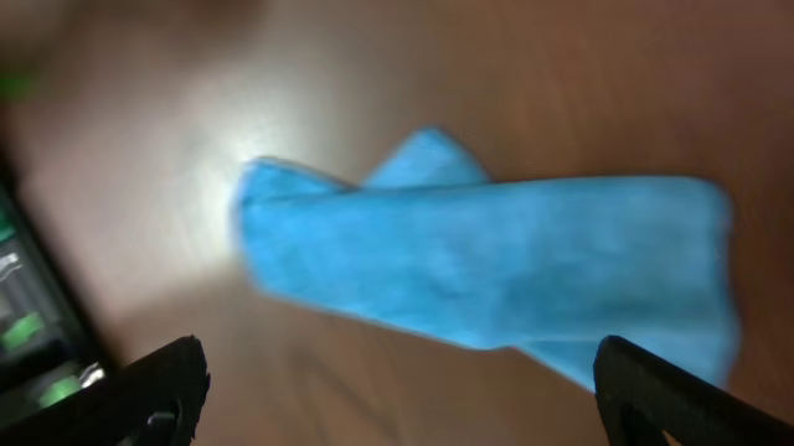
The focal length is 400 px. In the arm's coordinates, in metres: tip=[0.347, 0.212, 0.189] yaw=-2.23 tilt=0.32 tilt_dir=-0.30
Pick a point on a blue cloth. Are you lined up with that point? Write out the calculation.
Blue cloth: at (536, 266)
Where the gripper would land: (427, 234)
Offset right in the image ≈ 0.077 m
Offset up in the image ≈ -0.021 m
Image right, in the arm's axes = (cos(yaw), sin(yaw)) = (cos(-2.23), sin(-2.23)) = (-0.612, -0.790)
Image up, in the arm's axes = (-sin(yaw), cos(yaw)) = (0.790, -0.612)
Move = offset right × image right + offset up × image up = 0.077 × (-0.612, -0.790) + (-0.021) × (0.790, -0.612) = (-0.064, -0.048) m
New position = tip + move = (0.347, 0.212) + (-0.064, -0.048) = (0.283, 0.164) m
Distance to move = √((-0.064)² + (-0.048)²) = 0.080 m
Lined up (within 0.02 m)? 0.080 ≥ 0.02, so no
